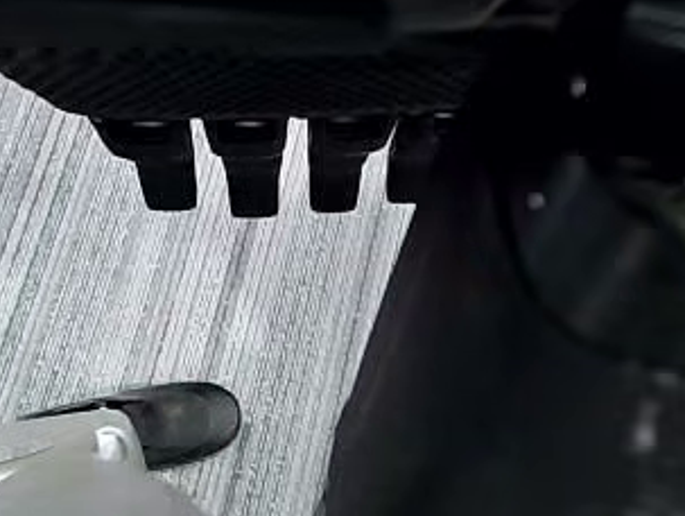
which of the surface at (30, 320) and the surface at (586, 268) does the camera see from farther away
Reply in plain English. -> The surface at (30, 320) is the farther one.
Which is nearest the camera out of the surface at (559, 426) and the surface at (73, 173)? Reply in plain English. -> It's the surface at (559, 426).
Please estimate how far the surface at (586, 268) lies from the surface at (430, 10). Report lengths in centimetres. Reply in plain English. -> Straight line: 2.3 centimeters.
What's the range from the camera to the surface at (265, 313) in centimetres? Reply in plain English. -> 62.7 centimeters from the camera.
I'd like to know the distance between the surface at (265, 313) and the surface at (82, 374). Report lengths in centimetres. Reply in plain English. -> It's about 17.1 centimeters.
please estimate depth for the surface at (82, 374)
Report lengths in centimetres. Reply in plain English. -> The camera is 57.9 centimeters from the surface at (82, 374).
distance camera the surface at (430, 10)
Report lengths in centimetres. Reply in plain English. -> The depth is 5.4 centimeters.
